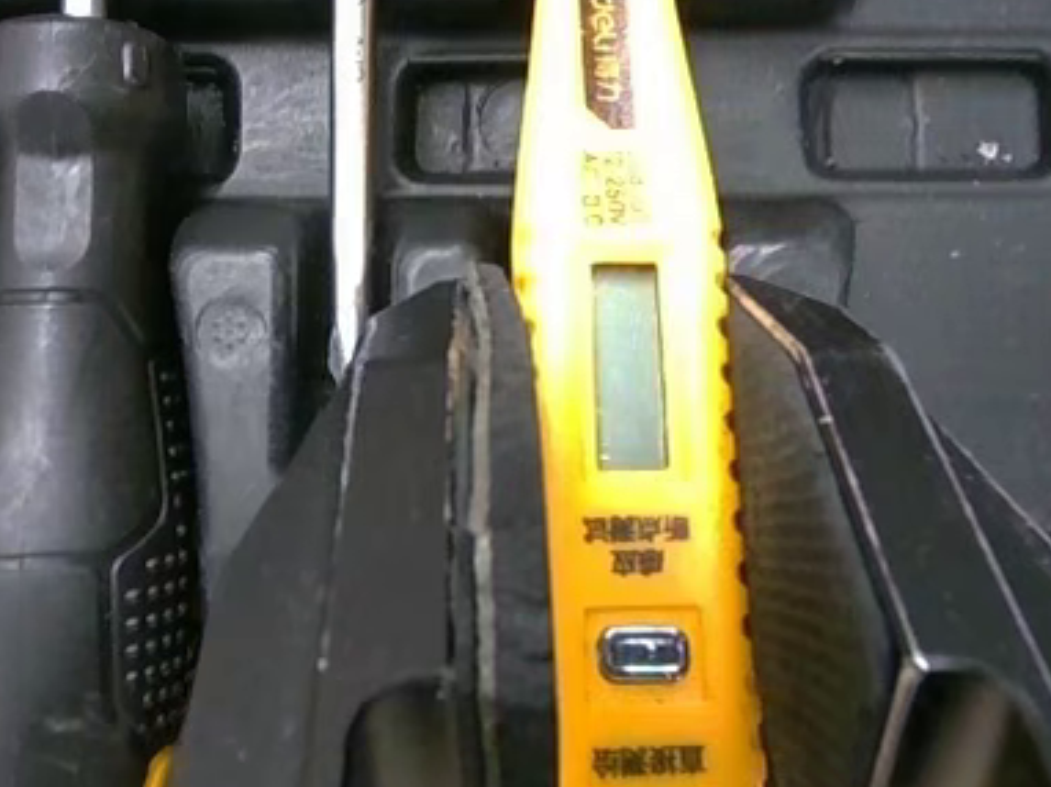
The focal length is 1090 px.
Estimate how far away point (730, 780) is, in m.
0.08
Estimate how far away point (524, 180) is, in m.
0.10
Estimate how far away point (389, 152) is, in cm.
11.4
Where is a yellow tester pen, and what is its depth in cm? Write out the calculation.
Pixel: (617, 262)
Opposite edges: (517, 290), (723, 275)
Size in pixels = √((723 - 517)² + (290 - 275)²) = 207 px
Physical size ≈ 1.8 cm
Distance from the camera = focal length × physical size / size in pixels = 1090 × 1.8 / 207 = 9.5 cm
